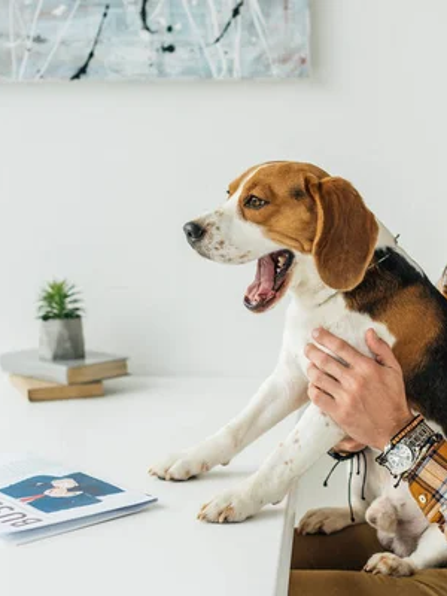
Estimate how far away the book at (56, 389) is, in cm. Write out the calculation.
Edge pixels: (9, 382), (104, 390)
True span ≈ 18.5 cm
Span in pixels = √((104 - 9)² + (390 - 382)²) = 95 px
Focal length ≈ 1030 px
Distance from the camera = focal length × true span / span in pixels = 1030 × 18.5 / 95 = 200.6 cm
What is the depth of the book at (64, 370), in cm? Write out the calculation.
Edge pixels: (0, 365), (127, 368)
True span ≈ 25.4 cm
Span in pixels = √((127 - 0)² + (368 - 365)²) = 127 px
Distance from the camera = focal length × true span / span in pixels = 1030 × 25.4 / 127 = 206.0 cm
